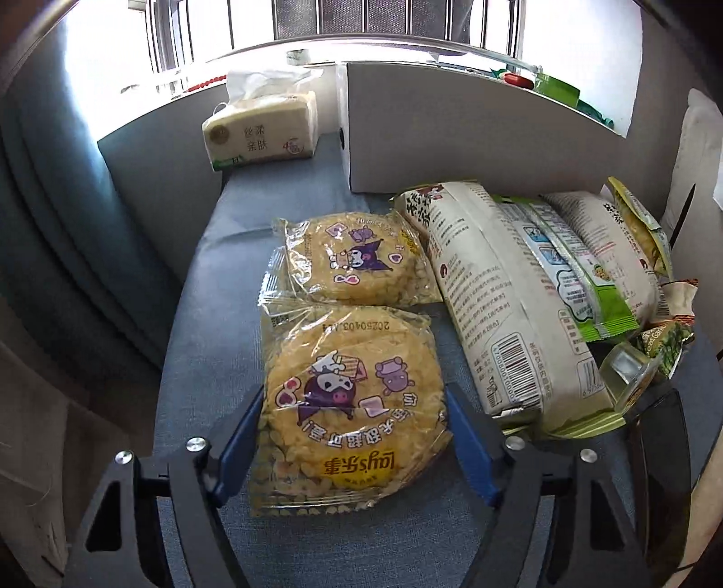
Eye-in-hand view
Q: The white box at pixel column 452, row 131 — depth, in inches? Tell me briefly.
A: Looks like 7.1 in.
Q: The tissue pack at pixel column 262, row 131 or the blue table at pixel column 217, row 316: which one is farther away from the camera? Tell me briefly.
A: Probably the tissue pack.
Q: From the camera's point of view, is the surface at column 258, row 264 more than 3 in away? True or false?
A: True
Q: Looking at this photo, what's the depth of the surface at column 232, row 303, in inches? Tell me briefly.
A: 6.2 in or so.
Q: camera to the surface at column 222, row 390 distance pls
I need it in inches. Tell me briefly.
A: The surface at column 222, row 390 sits about 4.9 in away.
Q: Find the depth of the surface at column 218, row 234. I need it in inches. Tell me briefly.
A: Somewhere near 8.1 in.
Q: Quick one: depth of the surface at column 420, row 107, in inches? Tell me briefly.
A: 6.5 in from the camera.
